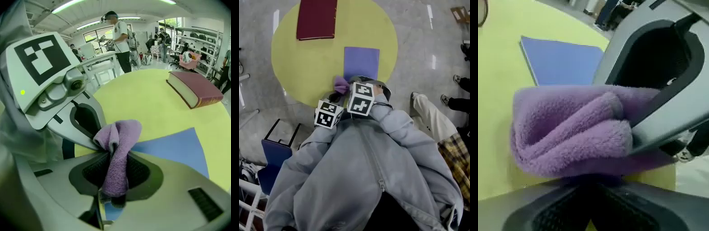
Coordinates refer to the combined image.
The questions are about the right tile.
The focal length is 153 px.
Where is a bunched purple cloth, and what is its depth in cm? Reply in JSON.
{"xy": [568, 132], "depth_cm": 8.1}
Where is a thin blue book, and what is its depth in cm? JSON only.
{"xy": [564, 58], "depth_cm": 21.3}
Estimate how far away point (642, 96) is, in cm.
10.0
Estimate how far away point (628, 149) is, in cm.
7.7
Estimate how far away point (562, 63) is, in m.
0.204
